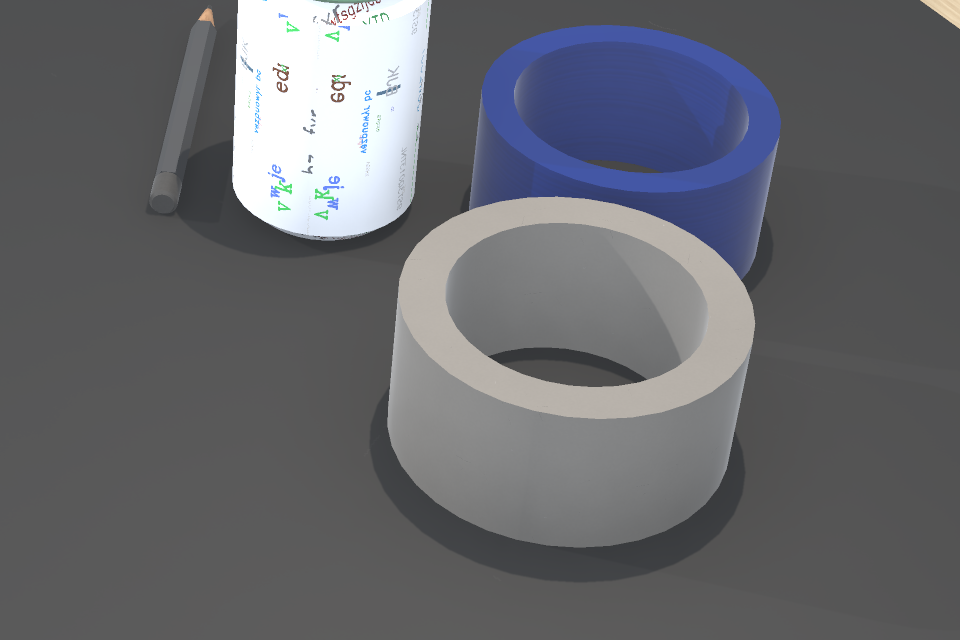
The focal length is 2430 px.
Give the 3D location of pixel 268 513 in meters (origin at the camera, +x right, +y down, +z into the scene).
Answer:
(-0.060, 0.055, 0.684)

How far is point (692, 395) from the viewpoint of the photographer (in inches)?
26.25

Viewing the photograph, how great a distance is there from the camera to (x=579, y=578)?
2.215 ft

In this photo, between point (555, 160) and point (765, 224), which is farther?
point (765, 224)

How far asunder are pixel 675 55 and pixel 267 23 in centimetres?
14.7

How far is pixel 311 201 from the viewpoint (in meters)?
0.77

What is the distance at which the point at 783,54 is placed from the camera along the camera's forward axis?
2.964ft

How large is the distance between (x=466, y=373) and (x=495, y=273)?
0.227 ft

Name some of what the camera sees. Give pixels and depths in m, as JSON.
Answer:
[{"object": "pencil", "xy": [183, 115], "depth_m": 0.821}]

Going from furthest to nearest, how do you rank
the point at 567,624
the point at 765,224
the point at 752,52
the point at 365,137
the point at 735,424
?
1. the point at 752,52
2. the point at 765,224
3. the point at 365,137
4. the point at 735,424
5. the point at 567,624

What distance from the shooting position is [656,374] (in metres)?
0.74

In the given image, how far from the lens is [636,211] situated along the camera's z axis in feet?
2.40

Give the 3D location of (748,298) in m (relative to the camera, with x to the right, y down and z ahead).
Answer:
(0.078, -0.006, 0.704)

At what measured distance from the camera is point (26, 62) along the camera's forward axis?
2.800 ft

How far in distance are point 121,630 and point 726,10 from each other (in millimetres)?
393

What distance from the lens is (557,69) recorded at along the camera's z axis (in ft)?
2.65

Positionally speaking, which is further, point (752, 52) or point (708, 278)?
point (752, 52)

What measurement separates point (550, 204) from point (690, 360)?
0.08 m
